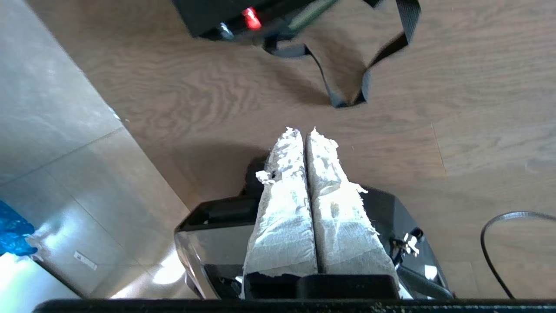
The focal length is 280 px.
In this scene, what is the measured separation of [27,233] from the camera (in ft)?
5.07

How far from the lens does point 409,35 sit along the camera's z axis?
0.38 metres

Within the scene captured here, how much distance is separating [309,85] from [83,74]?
1.970 ft

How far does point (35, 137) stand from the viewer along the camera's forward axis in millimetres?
980

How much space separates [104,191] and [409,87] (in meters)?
1.07

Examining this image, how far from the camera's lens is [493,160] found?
503mm

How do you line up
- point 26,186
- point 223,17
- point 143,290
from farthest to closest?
point 143,290 > point 26,186 > point 223,17

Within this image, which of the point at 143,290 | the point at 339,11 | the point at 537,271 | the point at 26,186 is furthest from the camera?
the point at 143,290

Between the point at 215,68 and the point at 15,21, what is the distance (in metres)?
0.56

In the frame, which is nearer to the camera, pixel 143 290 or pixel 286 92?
pixel 286 92

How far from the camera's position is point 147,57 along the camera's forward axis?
24.46 inches

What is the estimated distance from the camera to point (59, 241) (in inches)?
61.62

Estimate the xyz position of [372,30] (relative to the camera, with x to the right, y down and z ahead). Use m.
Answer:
(0.150, -0.206, 0.445)

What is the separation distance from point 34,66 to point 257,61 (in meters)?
0.68

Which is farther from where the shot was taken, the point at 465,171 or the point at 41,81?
the point at 41,81

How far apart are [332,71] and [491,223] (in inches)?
18.20

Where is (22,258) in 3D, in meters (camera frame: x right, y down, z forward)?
(-1.693, 0.652, 1.830)

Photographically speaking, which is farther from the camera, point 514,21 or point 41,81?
point 41,81

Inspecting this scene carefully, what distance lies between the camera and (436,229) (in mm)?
638

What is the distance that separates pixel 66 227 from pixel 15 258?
812mm

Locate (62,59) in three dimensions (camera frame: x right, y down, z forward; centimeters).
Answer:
(-55.9, -25.7, 71.3)

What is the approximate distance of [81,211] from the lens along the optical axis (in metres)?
1.22

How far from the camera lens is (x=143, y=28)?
0.58 m
